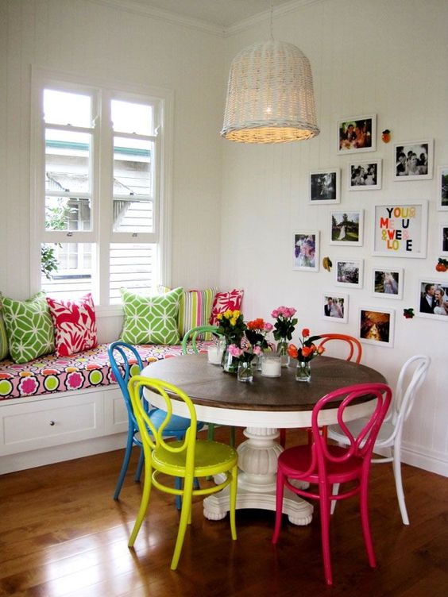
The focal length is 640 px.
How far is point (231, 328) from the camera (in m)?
3.184
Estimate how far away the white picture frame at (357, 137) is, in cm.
419.1
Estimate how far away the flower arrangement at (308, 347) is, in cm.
309.0
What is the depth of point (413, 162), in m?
3.869
